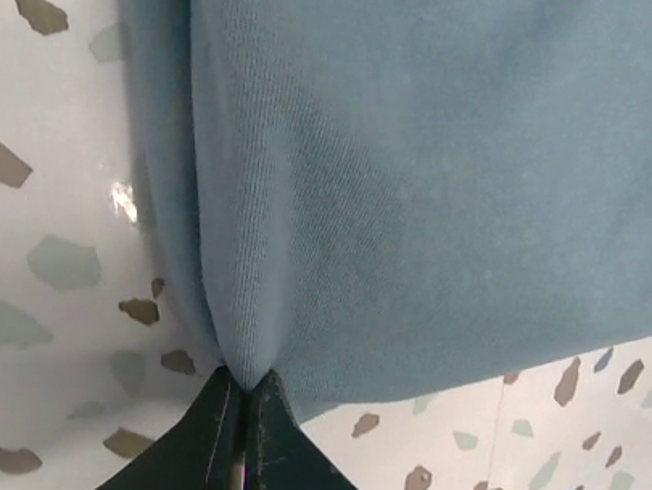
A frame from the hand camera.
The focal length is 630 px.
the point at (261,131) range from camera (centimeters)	13.3
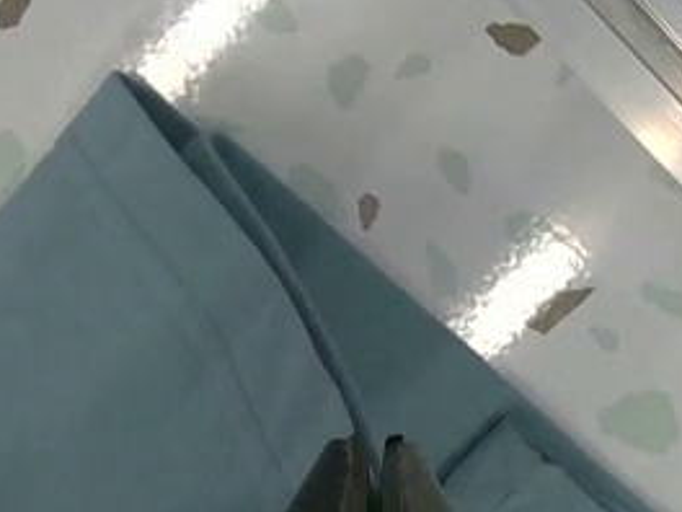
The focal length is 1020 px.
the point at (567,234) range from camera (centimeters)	25.1
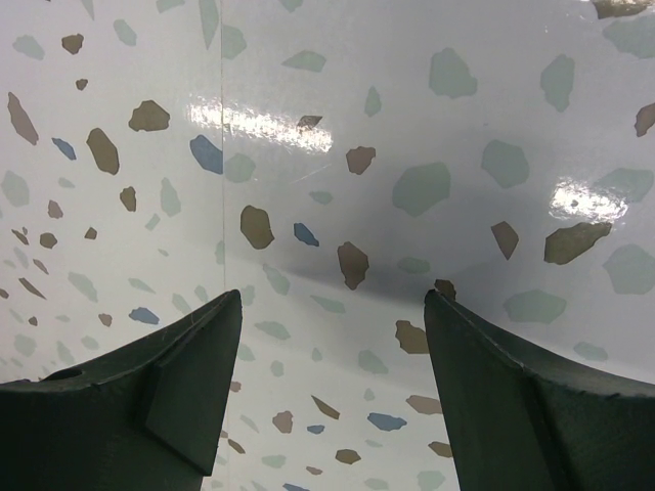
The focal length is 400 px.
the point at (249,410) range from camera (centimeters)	22.4
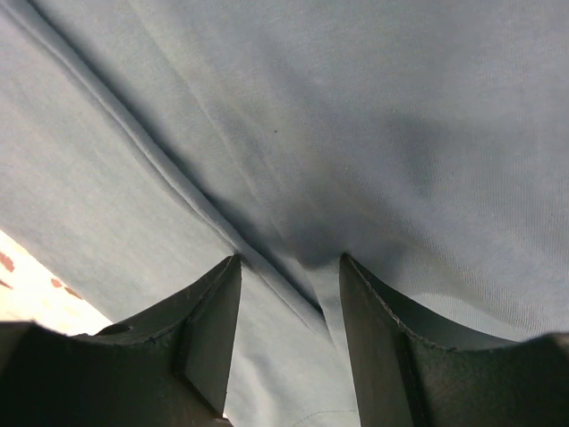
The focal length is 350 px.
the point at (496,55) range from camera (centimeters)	8.8
